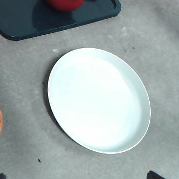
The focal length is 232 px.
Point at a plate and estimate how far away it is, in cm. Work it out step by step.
Position in the image: (99, 99)
Edges: (58, 59), (139, 141)
Size in pixels = sqrt((139 - 58)^2 + (141 - 59)^2) = 115 px
Physical size ≈ 18.8 cm
Distance = focal length * physical size / size in pixels = 232 * 18.8 / 115 = 37.9 cm
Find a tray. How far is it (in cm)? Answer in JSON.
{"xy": [38, 20], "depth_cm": 40.1}
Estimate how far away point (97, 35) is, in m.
0.449
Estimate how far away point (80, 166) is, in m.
0.345
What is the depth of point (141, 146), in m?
0.400
